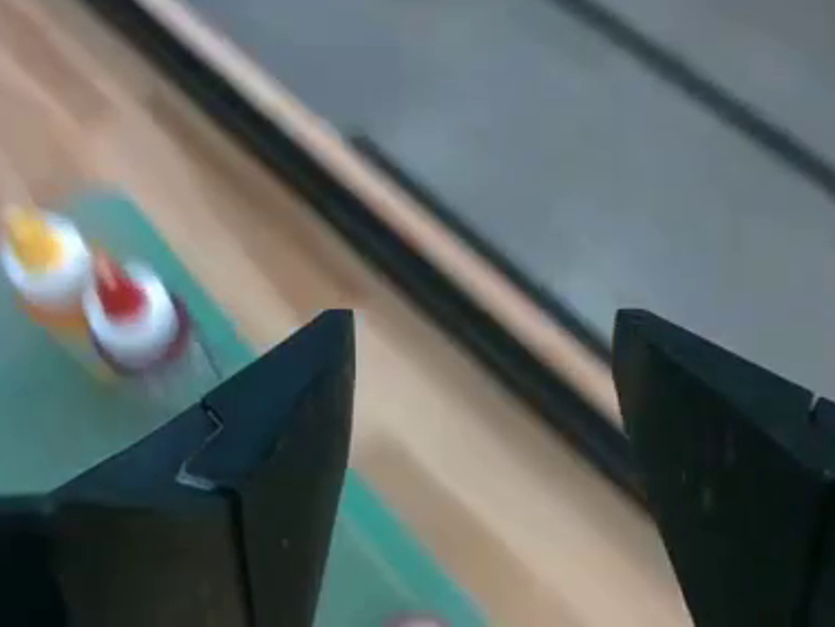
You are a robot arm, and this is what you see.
<question>State the lateral offset of the red-capped food coloring bottle at pixel <138, 316> with respect to the gripper tips. [inches]</question>
<answer>4.3 inches left.</answer>
<question>Please report the distance between the lens and the red-capped food coloring bottle at pixel <138, 316>. [inches]</question>
<answer>About 9.4 inches.</answer>
